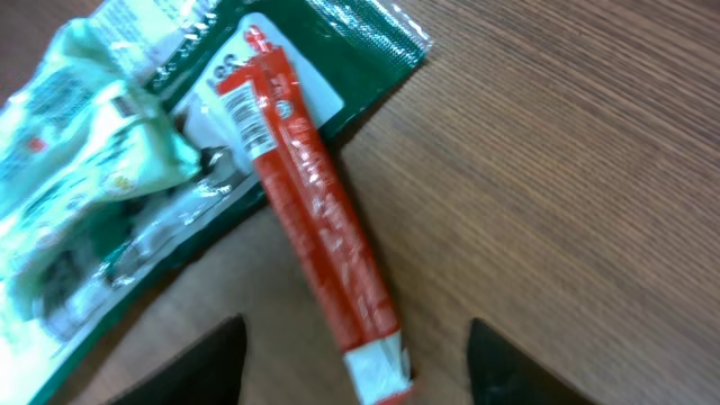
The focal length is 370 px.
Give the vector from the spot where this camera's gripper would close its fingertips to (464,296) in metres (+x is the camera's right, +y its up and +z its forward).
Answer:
(0.043, -0.003, 0.050)

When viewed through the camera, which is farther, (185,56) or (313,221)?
(185,56)

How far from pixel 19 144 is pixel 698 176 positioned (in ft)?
0.842

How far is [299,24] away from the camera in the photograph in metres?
0.158

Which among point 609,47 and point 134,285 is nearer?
point 609,47

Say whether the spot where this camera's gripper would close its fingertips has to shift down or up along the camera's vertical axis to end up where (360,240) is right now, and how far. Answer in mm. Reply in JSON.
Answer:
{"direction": "up", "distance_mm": 20}

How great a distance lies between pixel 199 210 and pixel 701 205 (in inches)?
7.64

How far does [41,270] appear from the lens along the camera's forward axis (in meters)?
0.160

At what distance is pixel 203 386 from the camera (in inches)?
2.70

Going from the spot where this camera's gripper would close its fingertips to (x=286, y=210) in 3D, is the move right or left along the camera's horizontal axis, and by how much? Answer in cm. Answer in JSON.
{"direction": "left", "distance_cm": 2.7}

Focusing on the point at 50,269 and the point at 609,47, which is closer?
the point at 609,47

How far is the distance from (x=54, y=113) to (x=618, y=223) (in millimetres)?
224

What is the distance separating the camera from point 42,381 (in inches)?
6.79

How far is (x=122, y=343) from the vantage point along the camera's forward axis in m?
0.181

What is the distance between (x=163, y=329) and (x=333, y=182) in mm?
115

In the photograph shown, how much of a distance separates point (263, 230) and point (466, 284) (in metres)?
0.091

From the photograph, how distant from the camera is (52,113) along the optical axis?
0.477ft

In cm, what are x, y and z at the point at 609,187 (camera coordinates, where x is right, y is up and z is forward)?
(9.5, 0.5, 13.6)

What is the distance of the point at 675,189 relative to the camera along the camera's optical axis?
5.17 inches

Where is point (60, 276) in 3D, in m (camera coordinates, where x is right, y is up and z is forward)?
(-0.143, -0.036, 0.174)

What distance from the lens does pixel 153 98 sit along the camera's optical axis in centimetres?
15.9

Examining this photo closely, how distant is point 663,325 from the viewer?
0.129 meters

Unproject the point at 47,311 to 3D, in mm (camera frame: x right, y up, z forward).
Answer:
(-147, -52, 172)

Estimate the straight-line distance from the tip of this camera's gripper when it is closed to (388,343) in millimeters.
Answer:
44

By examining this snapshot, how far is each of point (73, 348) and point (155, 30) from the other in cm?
15.4
